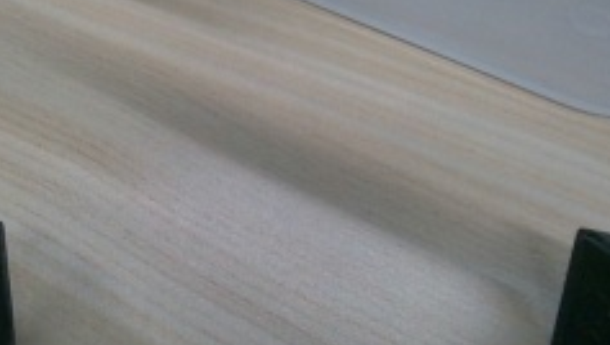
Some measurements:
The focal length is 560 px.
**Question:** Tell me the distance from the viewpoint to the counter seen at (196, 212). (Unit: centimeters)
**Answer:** 10.8 centimeters

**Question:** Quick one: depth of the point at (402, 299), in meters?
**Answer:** 0.105 meters

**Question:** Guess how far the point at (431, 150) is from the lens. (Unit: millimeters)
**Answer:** 122 millimeters

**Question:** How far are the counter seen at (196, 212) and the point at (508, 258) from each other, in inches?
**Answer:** 2.4 inches

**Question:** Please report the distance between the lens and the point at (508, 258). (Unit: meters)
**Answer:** 0.112 meters

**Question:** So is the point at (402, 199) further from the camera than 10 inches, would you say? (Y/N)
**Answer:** N

